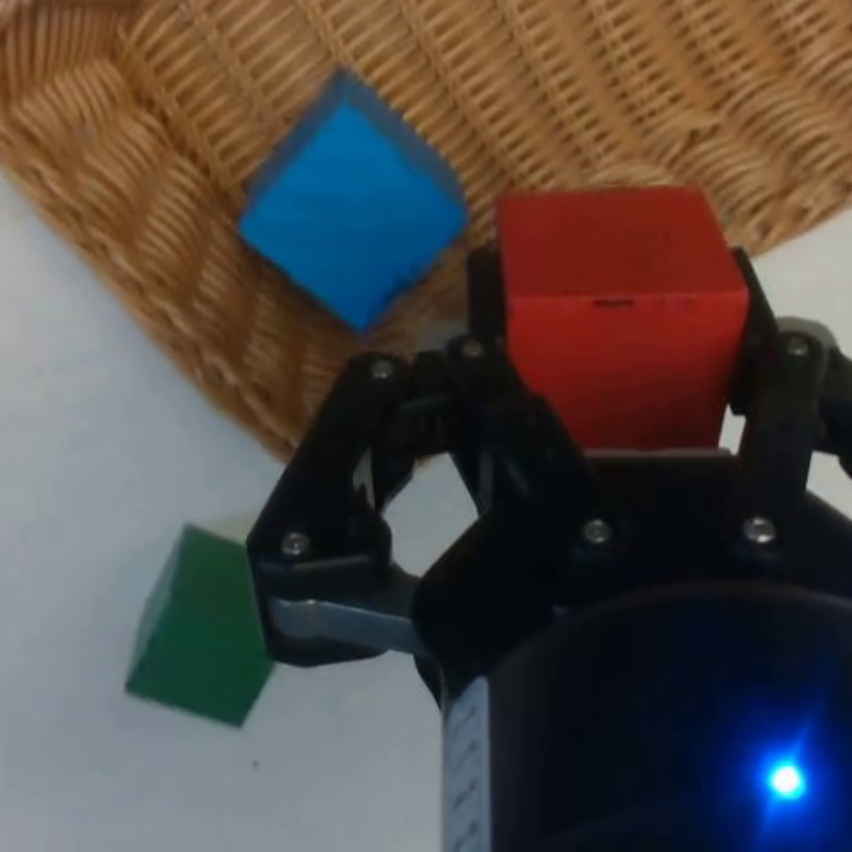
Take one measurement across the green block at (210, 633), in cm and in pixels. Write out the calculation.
Real span ≈ 6.8 cm
Endpoints: (186, 711), (238, 543)
Span in pixels = sqrt((238 - 186)^2 + (711 - 543)^2) = 176 px
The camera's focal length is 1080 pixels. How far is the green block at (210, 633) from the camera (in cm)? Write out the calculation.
Distance = focal length * real span / span in pixels = 1080 * 6.8 / 176 = 41.7 cm
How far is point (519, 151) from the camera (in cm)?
35.9
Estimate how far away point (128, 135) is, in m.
0.34
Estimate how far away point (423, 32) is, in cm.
33.9
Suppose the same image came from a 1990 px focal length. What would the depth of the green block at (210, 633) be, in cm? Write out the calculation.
Distance = focal length * real span / span in pixels = 1990 * 6.8 / 176 = 76.9 cm
